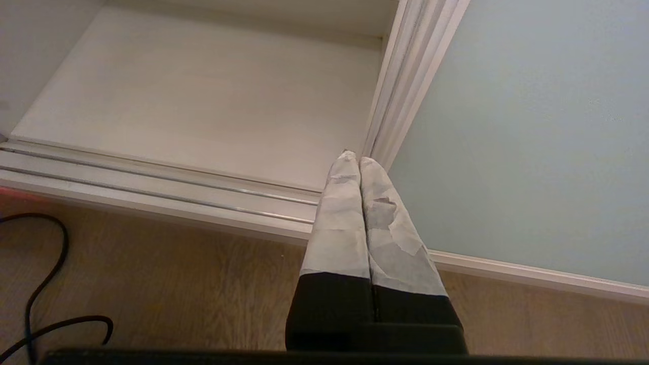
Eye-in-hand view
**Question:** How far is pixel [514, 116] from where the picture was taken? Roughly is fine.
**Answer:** Estimated at 29cm.

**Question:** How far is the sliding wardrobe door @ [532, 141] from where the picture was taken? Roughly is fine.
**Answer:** Estimated at 32cm.

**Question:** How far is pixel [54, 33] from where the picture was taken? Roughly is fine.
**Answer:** Estimated at 75cm.

